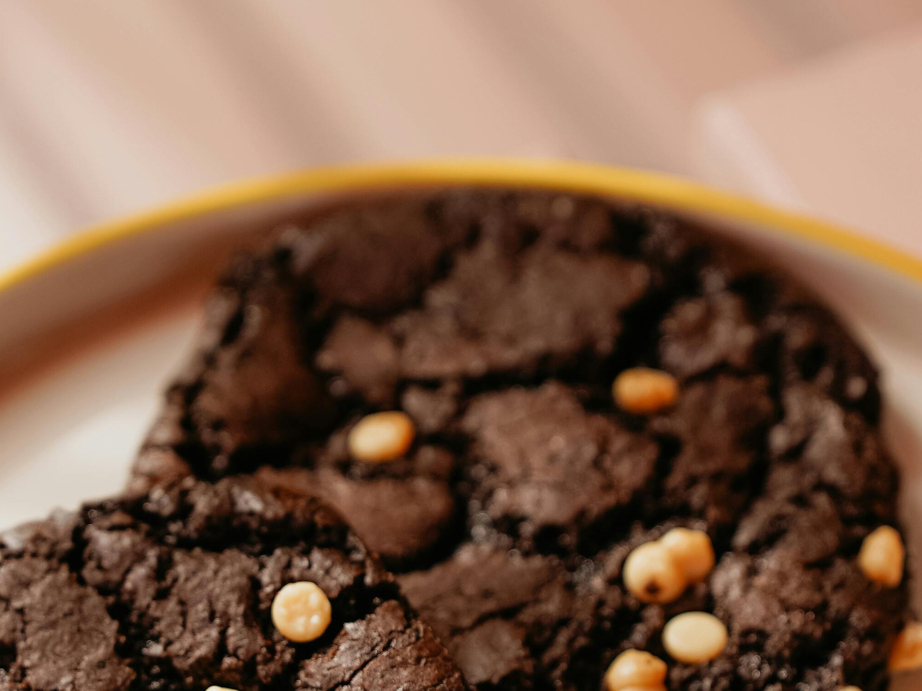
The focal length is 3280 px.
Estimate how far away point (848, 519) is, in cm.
35.7
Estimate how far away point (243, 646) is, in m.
0.34
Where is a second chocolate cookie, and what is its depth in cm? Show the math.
Location: (579, 475)
Edges: (255, 250), (882, 689)
Size in pixels = √((882 − 255)² + (689 − 250)²) = 765 px
True size ≈ 8.5 cm
Depth = focal length × true size / size in pixels = 3280 × 8.5 / 765 = 36.4 cm
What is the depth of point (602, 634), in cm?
34.7
